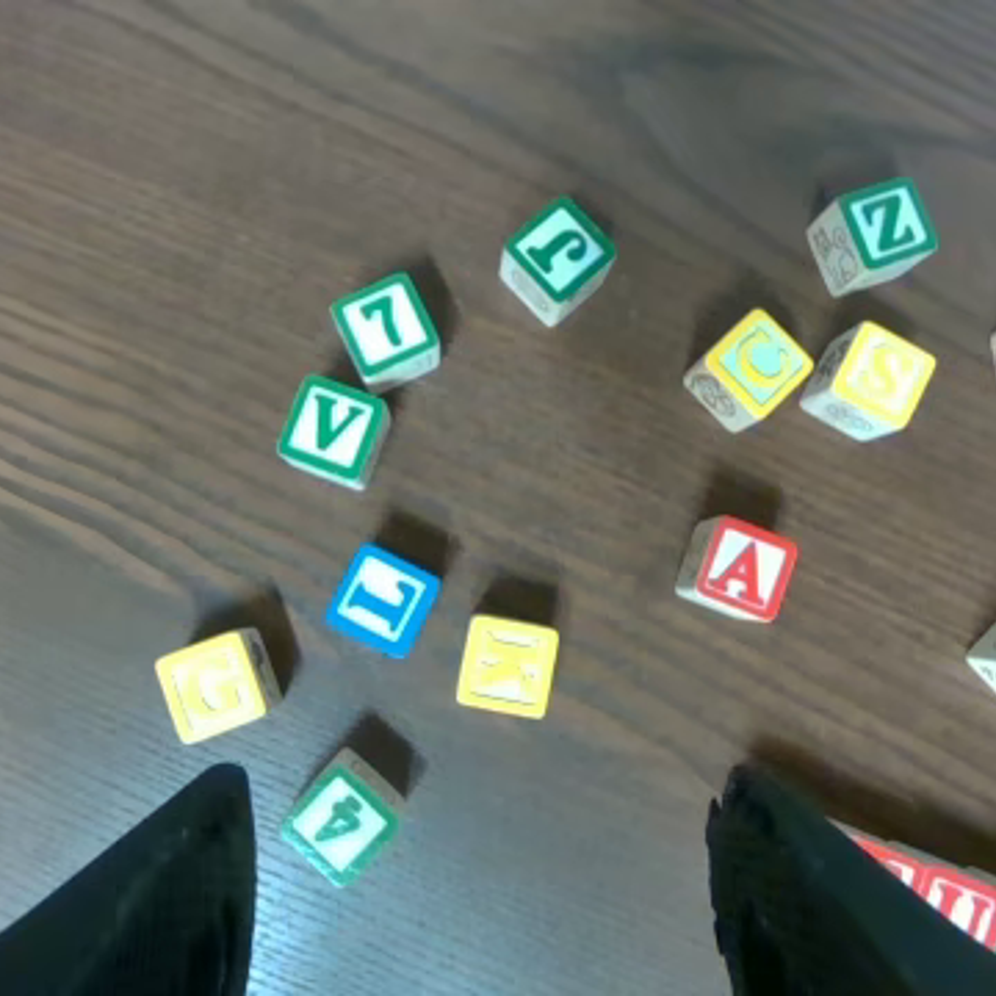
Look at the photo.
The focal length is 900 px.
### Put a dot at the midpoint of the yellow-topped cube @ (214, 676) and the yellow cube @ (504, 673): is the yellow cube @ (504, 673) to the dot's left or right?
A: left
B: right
B: right

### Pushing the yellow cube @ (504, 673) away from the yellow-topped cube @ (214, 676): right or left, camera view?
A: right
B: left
A: right

